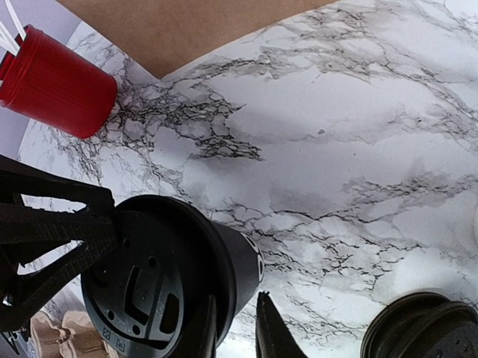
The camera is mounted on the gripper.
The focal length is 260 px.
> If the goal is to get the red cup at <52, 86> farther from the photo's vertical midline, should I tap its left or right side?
Right.
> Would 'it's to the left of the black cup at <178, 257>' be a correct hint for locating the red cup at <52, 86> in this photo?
Yes.
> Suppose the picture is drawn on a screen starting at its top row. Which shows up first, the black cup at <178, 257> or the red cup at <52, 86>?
The red cup.
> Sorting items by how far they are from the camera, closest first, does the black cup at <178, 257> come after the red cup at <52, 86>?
No.
